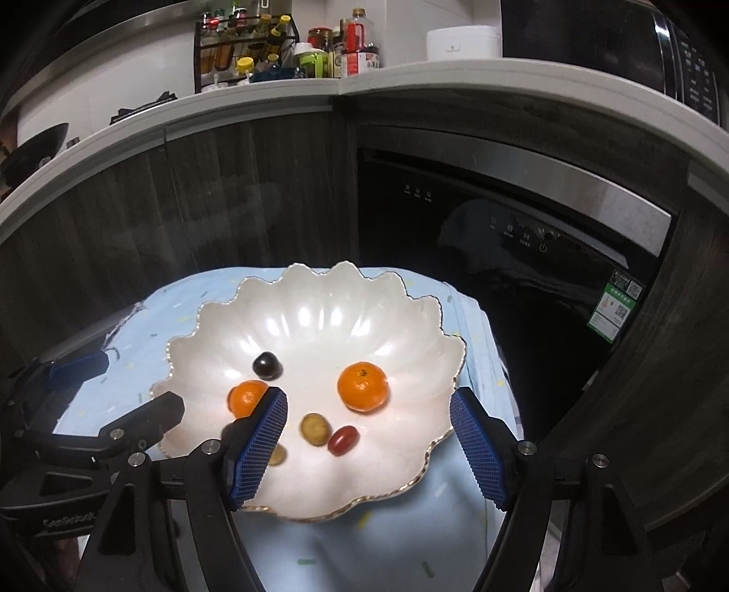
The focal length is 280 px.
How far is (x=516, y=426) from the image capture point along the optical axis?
0.746 feet

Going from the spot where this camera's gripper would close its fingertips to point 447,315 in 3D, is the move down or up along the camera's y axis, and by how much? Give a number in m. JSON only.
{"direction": "up", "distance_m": 0.035}

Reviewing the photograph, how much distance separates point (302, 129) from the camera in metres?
0.491

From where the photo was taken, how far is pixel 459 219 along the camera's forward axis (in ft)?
1.324

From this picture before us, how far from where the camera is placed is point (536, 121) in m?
0.224

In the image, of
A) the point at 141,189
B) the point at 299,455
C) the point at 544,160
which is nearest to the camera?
the point at 299,455

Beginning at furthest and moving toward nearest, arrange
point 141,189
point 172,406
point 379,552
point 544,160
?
point 141,189
point 544,160
point 379,552
point 172,406

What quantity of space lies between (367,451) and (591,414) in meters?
0.334

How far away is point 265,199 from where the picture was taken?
1.777ft

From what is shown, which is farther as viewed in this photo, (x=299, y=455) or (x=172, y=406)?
(x=299, y=455)

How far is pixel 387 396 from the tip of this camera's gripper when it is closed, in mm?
138

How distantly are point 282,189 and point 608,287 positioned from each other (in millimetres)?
610

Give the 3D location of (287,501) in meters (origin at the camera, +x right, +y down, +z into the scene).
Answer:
(-0.057, 0.133, 0.161)

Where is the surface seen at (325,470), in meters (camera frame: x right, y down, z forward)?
(-0.034, 0.128, 0.202)

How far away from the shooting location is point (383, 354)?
0.294 m

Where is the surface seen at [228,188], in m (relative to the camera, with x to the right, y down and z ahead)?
(-0.283, -0.256, 0.480)

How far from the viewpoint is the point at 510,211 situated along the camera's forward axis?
0.321 meters

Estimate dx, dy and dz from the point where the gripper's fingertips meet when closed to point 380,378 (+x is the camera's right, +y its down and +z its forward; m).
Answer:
(0.010, 0.020, 0.110)

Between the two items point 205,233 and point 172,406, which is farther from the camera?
point 205,233

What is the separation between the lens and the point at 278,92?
1.300ft

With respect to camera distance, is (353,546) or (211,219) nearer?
(353,546)

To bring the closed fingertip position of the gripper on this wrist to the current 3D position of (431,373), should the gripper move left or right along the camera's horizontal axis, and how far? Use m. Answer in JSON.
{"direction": "right", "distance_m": 0.056}

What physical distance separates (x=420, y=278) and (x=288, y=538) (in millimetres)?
364

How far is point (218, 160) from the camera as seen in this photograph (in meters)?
0.433

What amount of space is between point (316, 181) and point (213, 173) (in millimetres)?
237

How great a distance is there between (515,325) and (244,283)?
0.385 meters

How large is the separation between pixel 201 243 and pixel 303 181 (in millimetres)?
262
